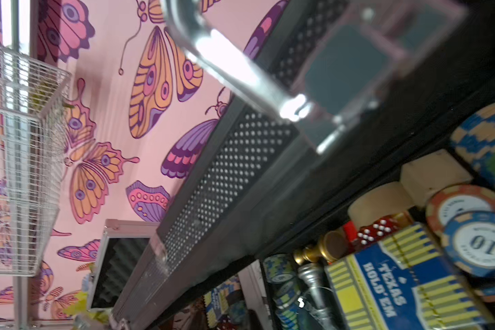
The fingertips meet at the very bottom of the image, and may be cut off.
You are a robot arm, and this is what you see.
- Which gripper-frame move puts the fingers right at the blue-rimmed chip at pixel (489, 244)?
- Right by 154 mm / up by 3 mm / forward by 46 mm.
